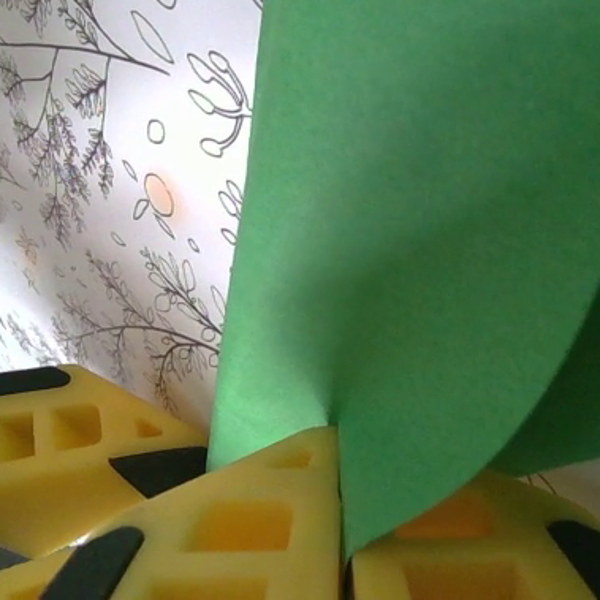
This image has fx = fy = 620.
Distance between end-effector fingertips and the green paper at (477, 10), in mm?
Around 68 millimetres to the green paper at (477, 10).
